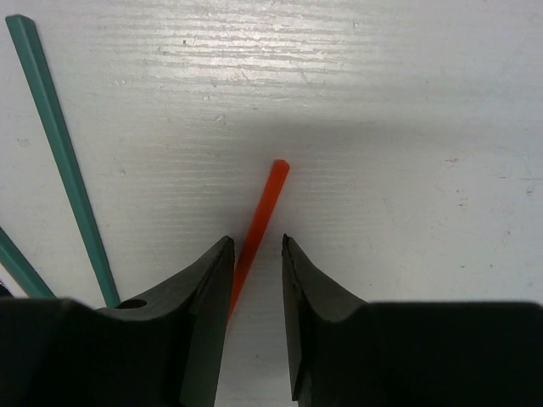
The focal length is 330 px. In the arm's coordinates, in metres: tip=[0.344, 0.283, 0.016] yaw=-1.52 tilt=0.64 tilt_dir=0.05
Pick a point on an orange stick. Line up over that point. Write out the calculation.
Orange stick: pixel (263, 203)
Spot straight below the gripper: (257, 243)
Error right in the image ≈ 0.003 m
Error up in the image ≈ 0.019 m
Image right, in the arm's axes = (cos(yaw), sin(yaw)) = (cos(-1.52), sin(-1.52)) = (0.051, -0.999)
Image up, in the arm's axes = (-sin(yaw), cos(yaw)) = (0.999, 0.051)
Move = error right × image right + error up × image up = 0.003 × (0.051, -0.999) + 0.019 × (0.999, 0.051) = (0.019, -0.002) m
Goal = tip + move = (0.344, 0.283) + (0.019, -0.002) = (0.363, 0.281) m
Distance to move = √(0.019² + (-0.002)²) = 0.019 m
Already lined up (within 0.02 m)? 0.019 < 0.02, so yes
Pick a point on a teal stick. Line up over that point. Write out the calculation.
Teal stick: pixel (59, 153)
Spot straight below the gripper: (257, 243)
Error right in the image ≈ -0.082 m
Error up in the image ≈ 0.041 m
Image right, in the arm's axes = (cos(yaw), sin(yaw)) = (cos(-1.52), sin(-1.52)) = (0.051, -0.999)
Image up, in the arm's axes = (-sin(yaw), cos(yaw)) = (0.999, 0.051)
Move = error right × image right + error up × image up = -0.082 × (0.051, -0.999) + 0.041 × (0.999, 0.051) = (0.037, 0.084) m
Goal = tip + move = (0.344, 0.283) + (0.037, 0.084) = (0.381, 0.367) m
Distance to move = √(0.037² + 0.084²) = 0.092 m
Already lined up (within 0.02 m)? 0.092 ≥ 0.02, so no
